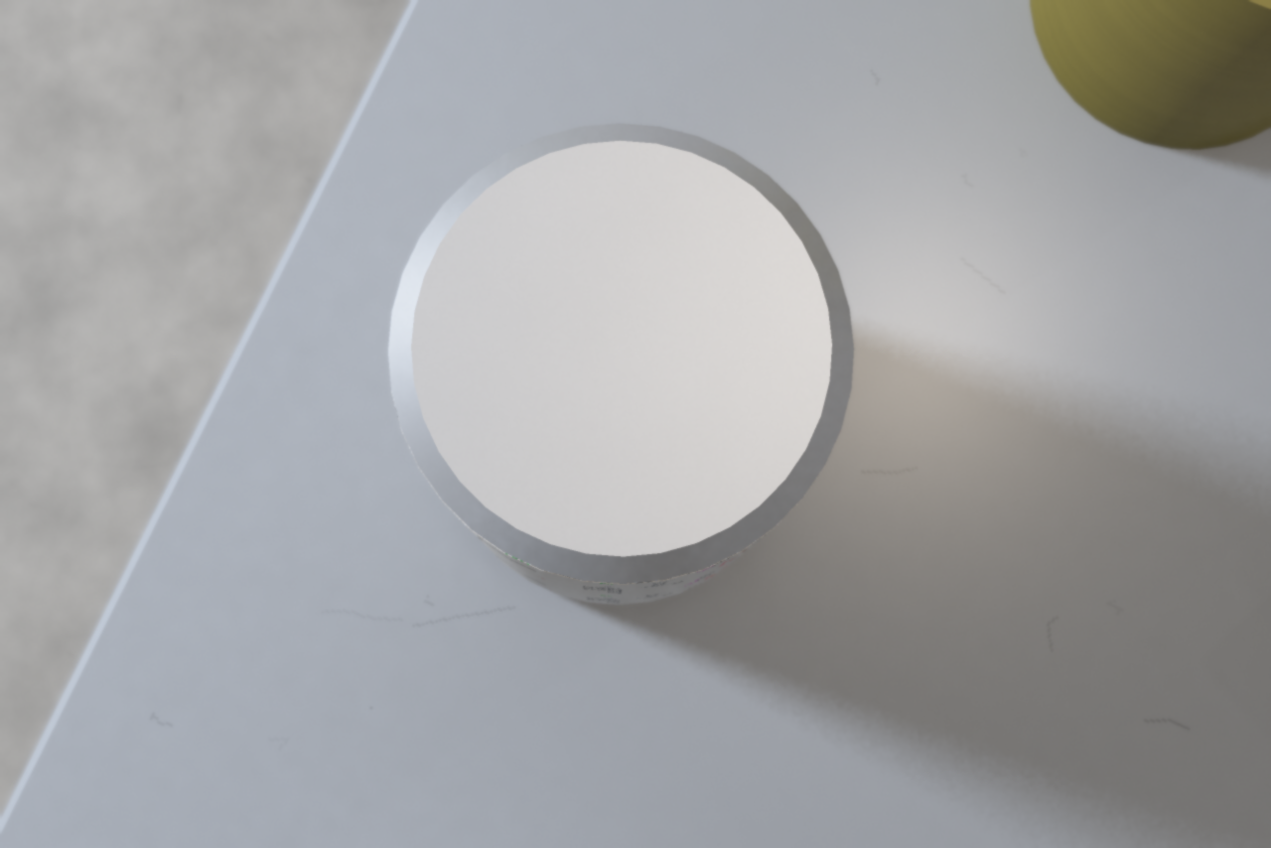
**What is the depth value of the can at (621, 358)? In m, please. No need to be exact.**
0.31 m

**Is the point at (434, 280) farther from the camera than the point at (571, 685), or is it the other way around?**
The point at (571, 685)

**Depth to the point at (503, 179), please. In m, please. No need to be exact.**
0.31 m

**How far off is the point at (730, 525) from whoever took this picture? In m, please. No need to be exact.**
0.30 m

